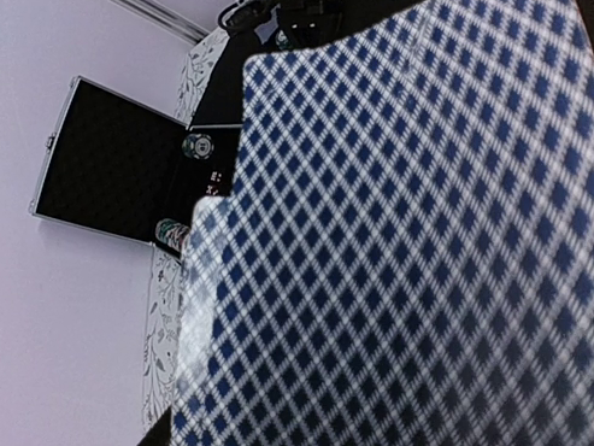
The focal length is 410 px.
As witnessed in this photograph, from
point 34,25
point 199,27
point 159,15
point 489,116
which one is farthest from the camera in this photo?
point 199,27

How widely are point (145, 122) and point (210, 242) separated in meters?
0.58

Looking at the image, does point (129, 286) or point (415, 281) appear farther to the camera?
point (129, 286)

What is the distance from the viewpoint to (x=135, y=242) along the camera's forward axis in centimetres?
67.9

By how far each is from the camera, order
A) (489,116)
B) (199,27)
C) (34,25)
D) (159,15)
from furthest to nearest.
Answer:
(199,27)
(159,15)
(34,25)
(489,116)

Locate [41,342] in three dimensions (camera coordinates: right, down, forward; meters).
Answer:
(-0.381, 0.186, 0.519)

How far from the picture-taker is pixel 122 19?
72.6cm

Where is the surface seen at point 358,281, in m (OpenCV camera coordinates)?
(0.009, 0.008, 0.057)

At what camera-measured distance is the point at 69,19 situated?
63.4 centimetres

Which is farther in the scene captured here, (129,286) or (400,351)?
(129,286)

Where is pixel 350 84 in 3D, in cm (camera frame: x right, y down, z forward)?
(0.9, -2.3, 6.4)

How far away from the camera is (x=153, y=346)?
62.7 centimetres

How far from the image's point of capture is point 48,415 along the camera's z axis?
1.628 feet

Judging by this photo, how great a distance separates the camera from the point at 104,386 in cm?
57.7

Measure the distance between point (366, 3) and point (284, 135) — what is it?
48.7 cm

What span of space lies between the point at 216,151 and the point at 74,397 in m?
0.45

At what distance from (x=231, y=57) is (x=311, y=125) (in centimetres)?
67.4

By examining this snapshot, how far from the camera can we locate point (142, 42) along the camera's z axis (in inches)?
29.79

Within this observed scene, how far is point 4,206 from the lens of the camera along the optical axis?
51.3 centimetres

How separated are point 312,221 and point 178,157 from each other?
612mm

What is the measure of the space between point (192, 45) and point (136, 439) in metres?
0.81

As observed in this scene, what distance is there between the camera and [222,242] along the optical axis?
0.07 m
